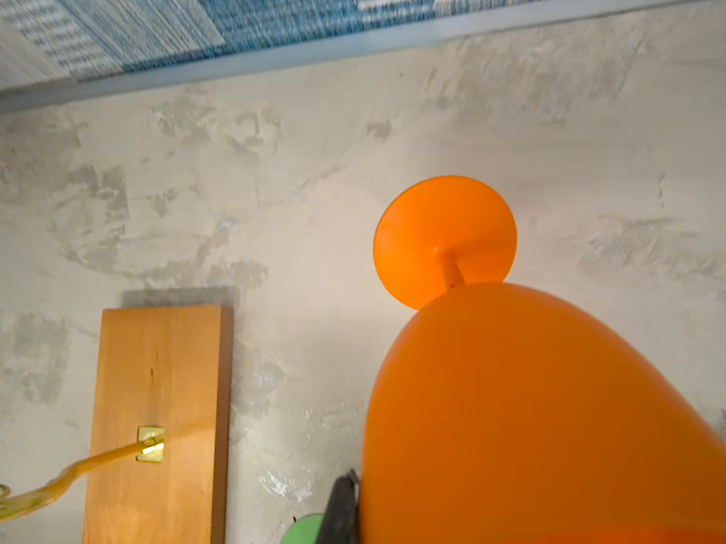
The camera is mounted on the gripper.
As for point x=275, y=289 and point x=39, y=63, the farther away is point x=39, y=63.
In the real scene, point x=275, y=289 and point x=323, y=252 are separated by 5 centimetres, point to point.
Looking through the camera, point x=145, y=268 is about 38 centimetres away.
The direct distance between point x=145, y=268 and point x=615, y=181 works out to 41 centimetres.
Point x=615, y=181 appears at a camera distance of 30 centimetres.
Measured from the camera, point x=11, y=47 is 42 centimetres away.
